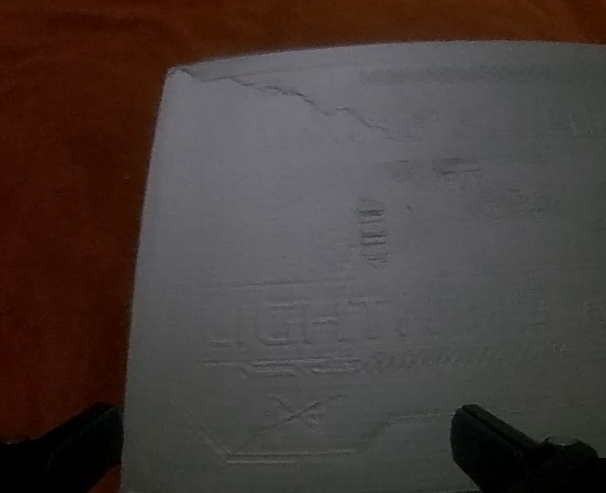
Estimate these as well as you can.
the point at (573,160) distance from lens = 10 in
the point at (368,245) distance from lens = 9 in
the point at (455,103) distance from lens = 11 in
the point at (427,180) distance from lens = 10 in
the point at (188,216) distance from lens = 10 in
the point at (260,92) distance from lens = 11 in
